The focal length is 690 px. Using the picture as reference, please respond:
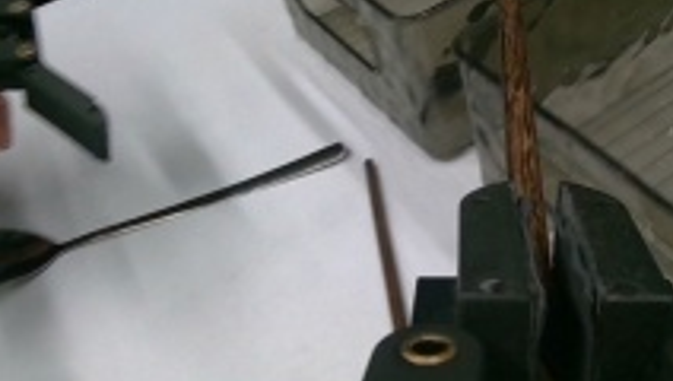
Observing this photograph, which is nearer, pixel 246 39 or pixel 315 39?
pixel 315 39

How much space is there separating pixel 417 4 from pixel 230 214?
164 millimetres

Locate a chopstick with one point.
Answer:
(509, 14)

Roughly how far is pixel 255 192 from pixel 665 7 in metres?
0.199

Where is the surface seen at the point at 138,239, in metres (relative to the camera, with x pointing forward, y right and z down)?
(0.325, -0.085, 0.022)

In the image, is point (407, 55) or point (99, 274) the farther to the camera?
point (99, 274)

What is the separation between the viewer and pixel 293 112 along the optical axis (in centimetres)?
35.5

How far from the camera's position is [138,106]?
39.5cm

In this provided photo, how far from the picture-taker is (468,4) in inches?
9.94

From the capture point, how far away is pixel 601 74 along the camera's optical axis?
0.931ft

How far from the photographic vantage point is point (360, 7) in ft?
0.900

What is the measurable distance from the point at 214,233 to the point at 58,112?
0.077 m

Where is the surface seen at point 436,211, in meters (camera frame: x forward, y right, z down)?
(0.285, 0.042, 0.009)

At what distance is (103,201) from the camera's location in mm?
350

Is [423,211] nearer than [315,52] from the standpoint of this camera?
Yes

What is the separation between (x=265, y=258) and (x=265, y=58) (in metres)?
0.143

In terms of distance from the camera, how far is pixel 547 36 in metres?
0.259

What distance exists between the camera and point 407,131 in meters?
0.314
